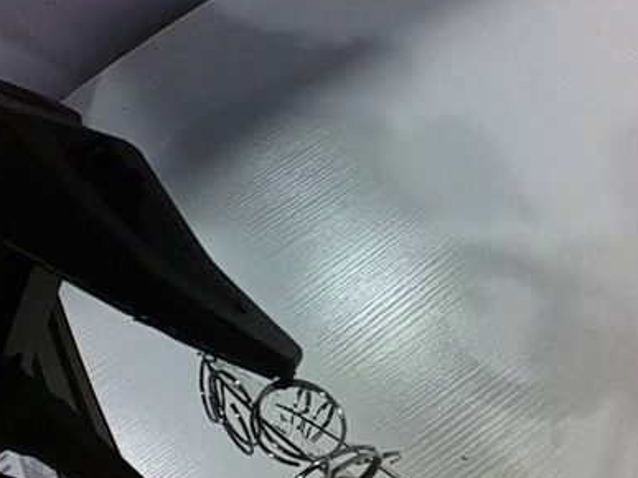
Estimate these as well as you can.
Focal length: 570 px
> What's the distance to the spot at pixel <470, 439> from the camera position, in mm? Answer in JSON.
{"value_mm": 326}
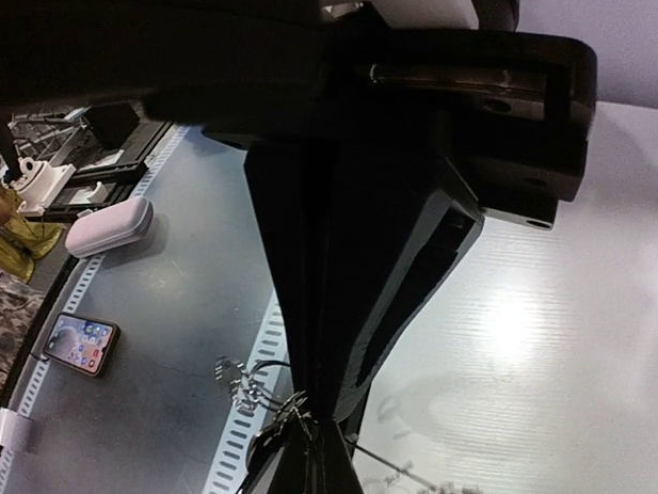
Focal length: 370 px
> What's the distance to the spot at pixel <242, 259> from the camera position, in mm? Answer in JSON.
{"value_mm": 440}
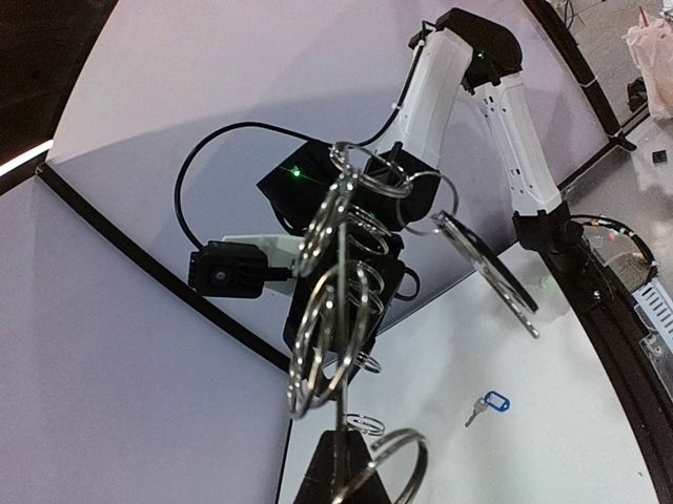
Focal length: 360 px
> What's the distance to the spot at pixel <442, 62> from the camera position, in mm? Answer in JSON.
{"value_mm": 341}
